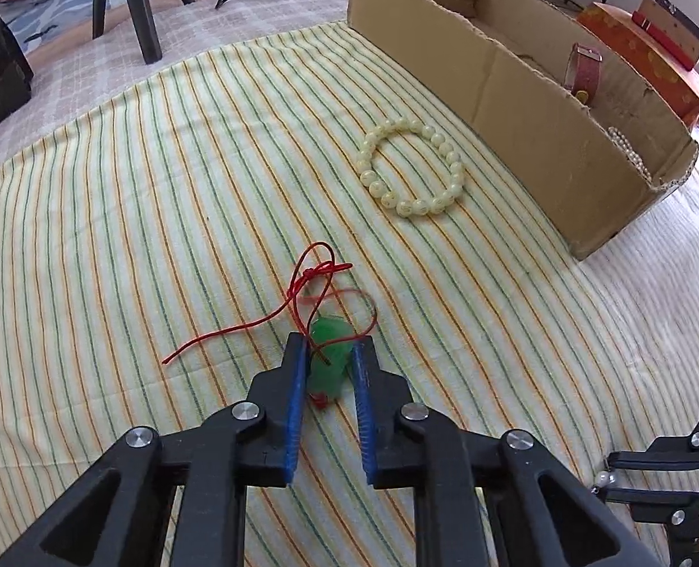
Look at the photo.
In terms of distance to the camera, between the green pendant near (334, 365) and the cardboard box near (522, 110) the larger belongs to the cardboard box.
The distance between the lens and the spot at (178, 425) is 10.5 cm.
The distance from the camera to the spot at (443, 90) comes out to 18.1 cm.
From the viewpoint of this photo, the spot at (278, 201) is 14.6 cm away.
Of the spot at (217, 211) and the spot at (205, 327), the one in front from the camera's view is the spot at (205, 327).
The scene depth at the spot at (283, 78) is 18.4 cm.
In the real scene, the green pendant near (334, 365) and the spot at (443, 90) are separated by 17.0 cm, point to point.
Taking depth into account, the cardboard box near (522, 110) and the spot at (178, 425) are 20.0 cm apart.
